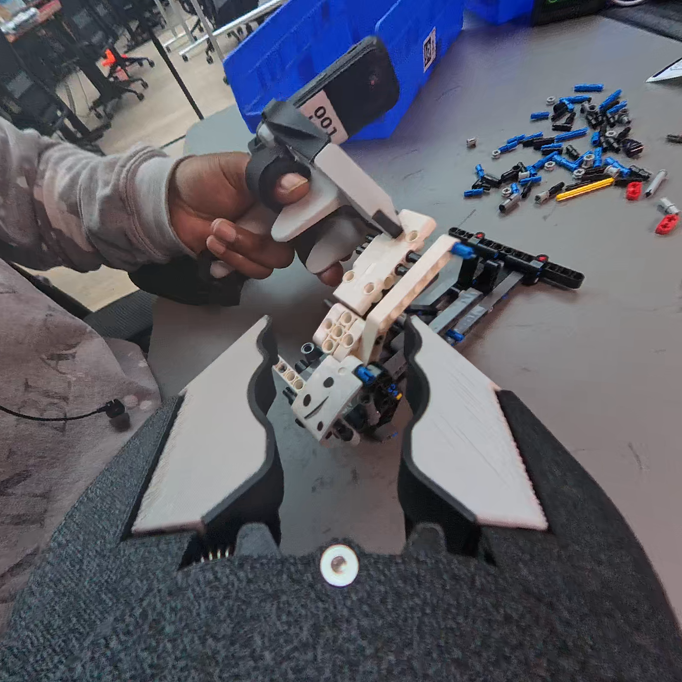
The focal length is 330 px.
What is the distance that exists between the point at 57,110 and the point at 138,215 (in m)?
3.895

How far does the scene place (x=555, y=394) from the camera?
19.1cm

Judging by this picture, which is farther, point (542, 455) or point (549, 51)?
point (549, 51)

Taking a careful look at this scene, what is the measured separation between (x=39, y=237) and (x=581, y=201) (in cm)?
46.3

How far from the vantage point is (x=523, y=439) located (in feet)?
0.253

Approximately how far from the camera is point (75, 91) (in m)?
4.175

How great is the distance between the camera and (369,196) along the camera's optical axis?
168 millimetres

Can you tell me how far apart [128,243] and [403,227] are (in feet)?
0.808

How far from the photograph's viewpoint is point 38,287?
0.616 meters

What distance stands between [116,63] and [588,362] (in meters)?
5.752

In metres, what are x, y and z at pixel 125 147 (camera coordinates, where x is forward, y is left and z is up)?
(3.066, 1.931, 1.722)

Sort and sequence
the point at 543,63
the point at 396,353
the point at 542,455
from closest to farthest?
the point at 542,455 → the point at 396,353 → the point at 543,63

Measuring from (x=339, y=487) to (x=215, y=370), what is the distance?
0.135 m

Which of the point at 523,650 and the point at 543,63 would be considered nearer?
the point at 523,650

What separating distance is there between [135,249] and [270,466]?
29.7 cm

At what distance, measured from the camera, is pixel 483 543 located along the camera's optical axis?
0.194ft

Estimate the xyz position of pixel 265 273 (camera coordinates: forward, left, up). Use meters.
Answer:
(0.251, 0.056, 0.049)

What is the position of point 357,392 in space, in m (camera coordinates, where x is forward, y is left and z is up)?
(0.152, -0.008, -0.024)

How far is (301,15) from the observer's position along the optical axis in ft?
1.605

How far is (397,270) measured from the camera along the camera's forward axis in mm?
159

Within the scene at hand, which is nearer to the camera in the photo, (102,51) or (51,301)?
(51,301)

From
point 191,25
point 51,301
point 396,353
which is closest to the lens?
point 396,353

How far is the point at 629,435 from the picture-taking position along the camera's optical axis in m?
0.169
